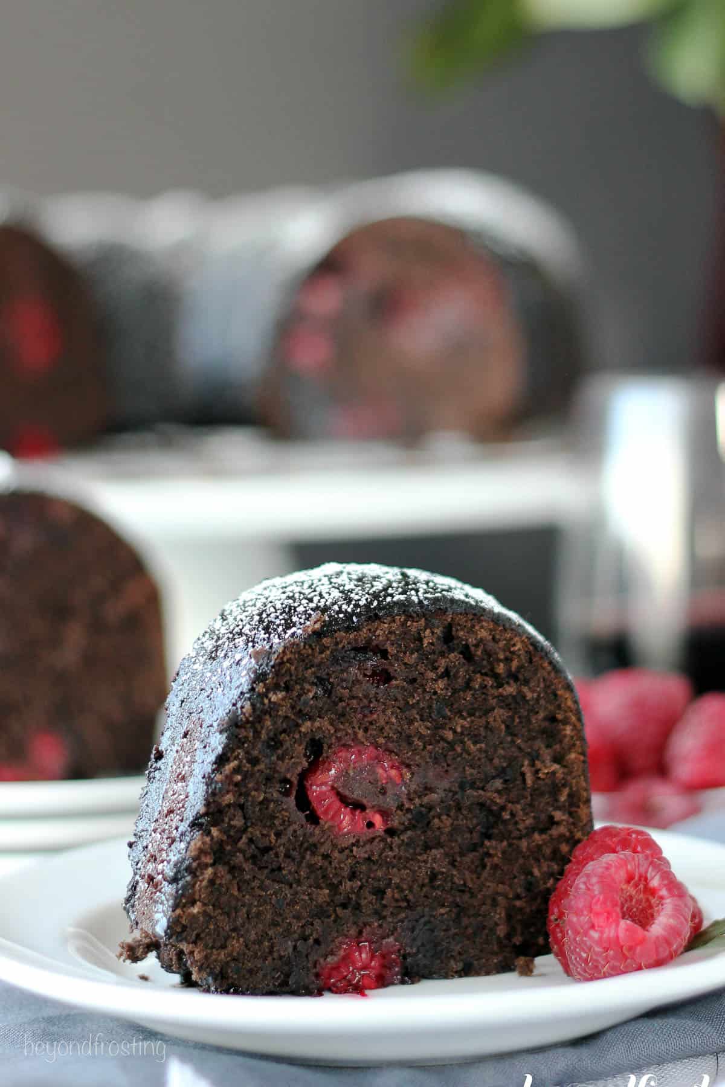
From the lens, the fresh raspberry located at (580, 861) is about 411 millimeters away.
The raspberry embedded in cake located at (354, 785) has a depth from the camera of 408 millimeters.
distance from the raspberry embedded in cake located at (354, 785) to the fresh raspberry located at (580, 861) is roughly 43 millimeters
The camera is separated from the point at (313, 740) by 405 millimeters.
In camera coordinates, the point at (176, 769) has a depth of 408 millimeters.
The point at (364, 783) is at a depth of 408 millimeters.
